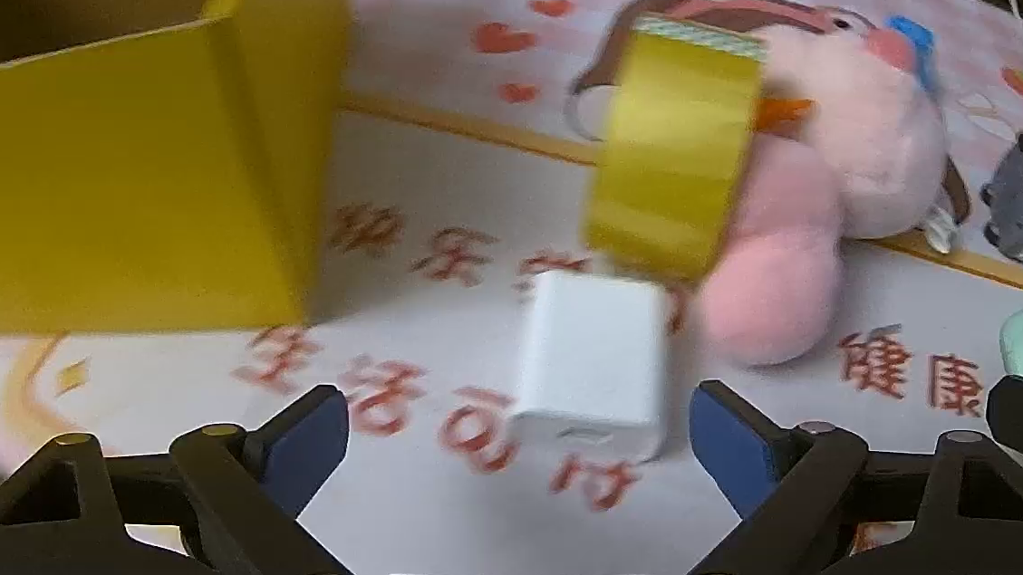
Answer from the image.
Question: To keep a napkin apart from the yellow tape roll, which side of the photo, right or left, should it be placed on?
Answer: left

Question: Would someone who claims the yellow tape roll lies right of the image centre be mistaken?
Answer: no

